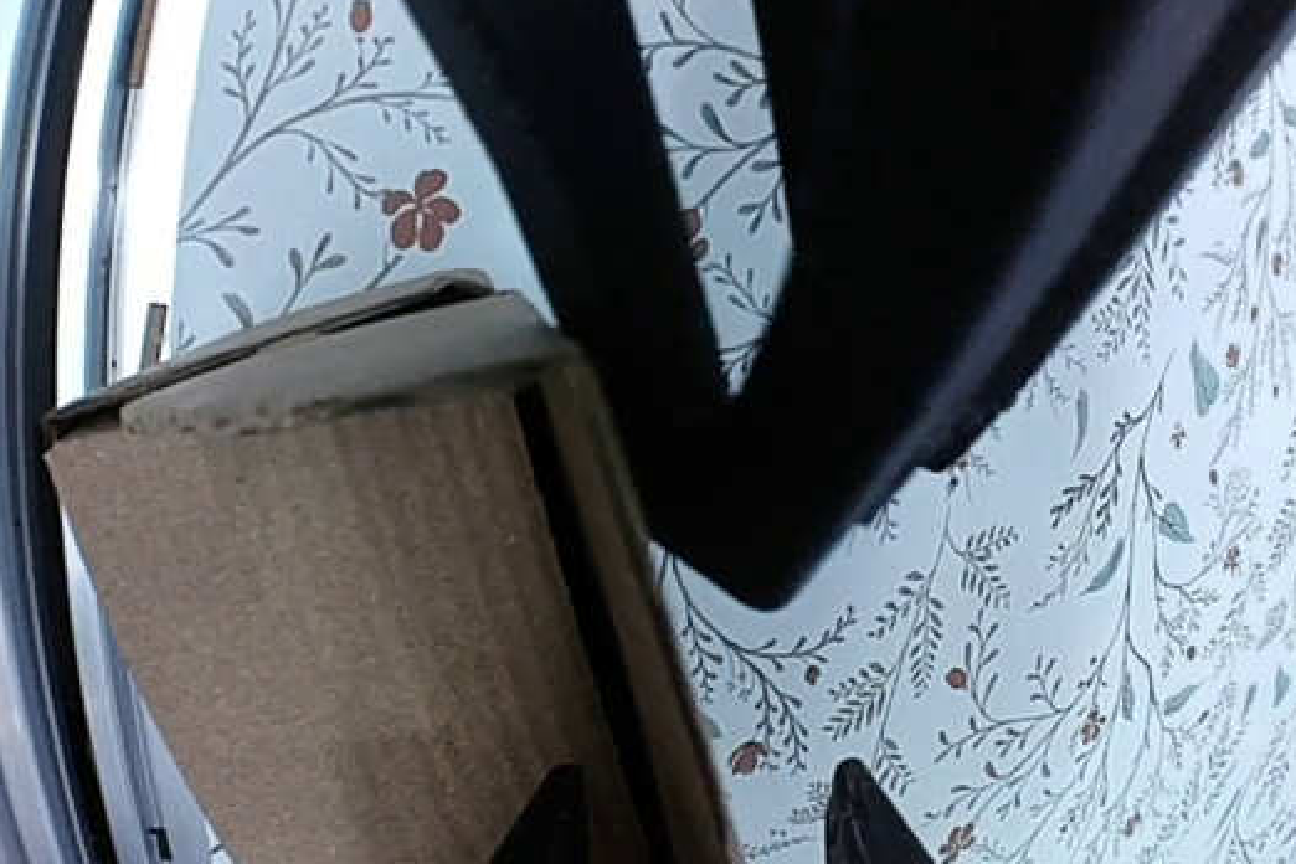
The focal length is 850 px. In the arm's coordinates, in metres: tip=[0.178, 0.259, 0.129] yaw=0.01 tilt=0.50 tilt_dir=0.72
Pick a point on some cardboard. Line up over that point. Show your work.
Cardboard: at (353, 517)
Spot straight below the gripper: (706, 798)
Error right in the image: about -0.036 m
Error up in the image: about 0.038 m
Image right, in the arm's axes = (cos(yaw), sin(yaw)) = (cos(0.01), sin(0.01)) = (1.000, 0.010)
Image up, in the arm's axes = (-sin(yaw), cos(yaw)) = (-0.010, 1.000)
Move = error right * image right + error up * image up = -0.036 * (1.000, 0.010) + 0.038 * (-0.010, 1.000) = (-0.036, 0.038) m
New position = tip + move = (0.178, 0.259) + (-0.036, 0.038) = (0.142, 0.297) m
Length of the move = sqrt((-0.036)^2 + 0.038^2) = 0.052 m
Lined up to begin with (within 0.02 m)? 0.052 >= 0.02, so no
